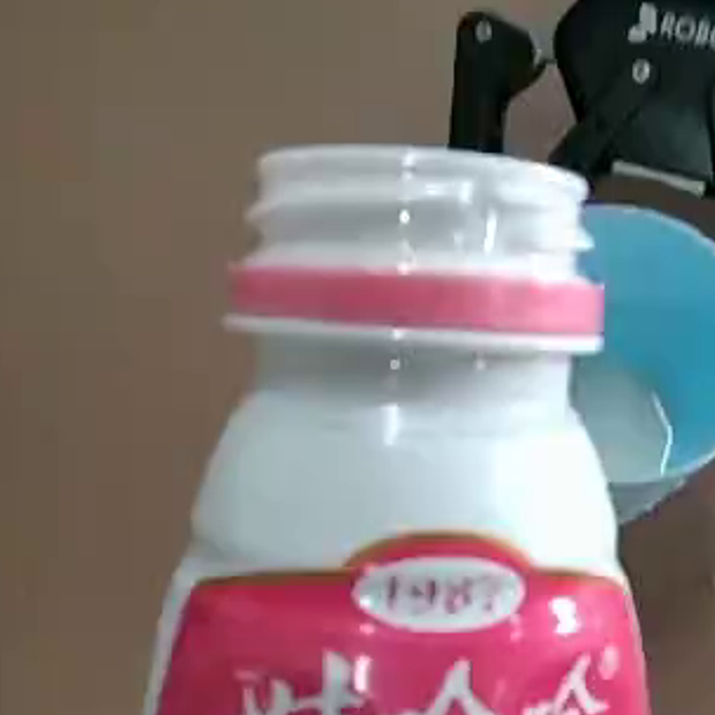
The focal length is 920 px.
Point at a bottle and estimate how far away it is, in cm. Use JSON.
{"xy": [403, 697], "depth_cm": 7.5}
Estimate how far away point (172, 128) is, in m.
0.34
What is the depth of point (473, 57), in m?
0.27
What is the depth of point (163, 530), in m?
0.30
